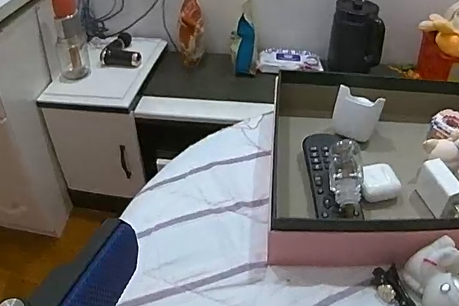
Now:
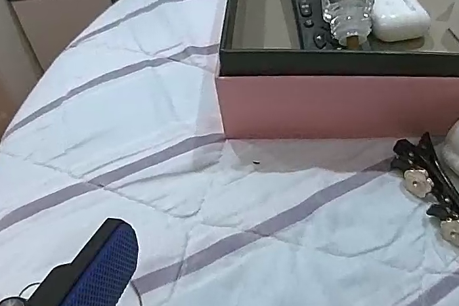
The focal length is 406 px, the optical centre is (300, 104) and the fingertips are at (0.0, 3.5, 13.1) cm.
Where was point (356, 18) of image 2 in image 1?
[351, 192]
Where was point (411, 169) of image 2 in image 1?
[382, 285]
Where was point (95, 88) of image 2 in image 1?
[176, 225]
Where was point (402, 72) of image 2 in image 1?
[379, 229]
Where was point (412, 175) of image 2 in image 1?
[382, 289]
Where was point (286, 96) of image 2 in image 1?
[308, 243]
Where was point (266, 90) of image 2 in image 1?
[296, 239]
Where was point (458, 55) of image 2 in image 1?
[413, 219]
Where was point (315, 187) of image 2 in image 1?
[323, 295]
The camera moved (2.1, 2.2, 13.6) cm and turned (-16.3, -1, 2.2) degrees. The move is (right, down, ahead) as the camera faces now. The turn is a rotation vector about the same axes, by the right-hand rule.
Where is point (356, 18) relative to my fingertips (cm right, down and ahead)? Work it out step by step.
Match in image 1: (351, 192)
Lens distortion: too large to triangulate
Depth ≈ 22.3 cm
Right of the camera ≈ 3.1 cm
Down from the camera ≈ -4.9 cm
Offset = (right, down, depth) - fingertips = (3.1, -4.9, 22.3) - (0.0, 3.5, 13.1) = (3.1, -8.4, 9.2) cm
Is that point where the fingertips would close? no
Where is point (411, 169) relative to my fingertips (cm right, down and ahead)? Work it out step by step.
Match in image 1: (382, 285)
Lens distortion: too large to triangulate
Depth ≈ 19.4 cm
Right of the camera ≈ 5.5 cm
Down from the camera ≈ 3.2 cm
Offset = (right, down, depth) - fingertips = (5.5, 3.2, 19.4) - (0.0, 3.5, 13.1) = (5.5, -0.3, 6.3) cm
Is that point where the fingertips would close? no
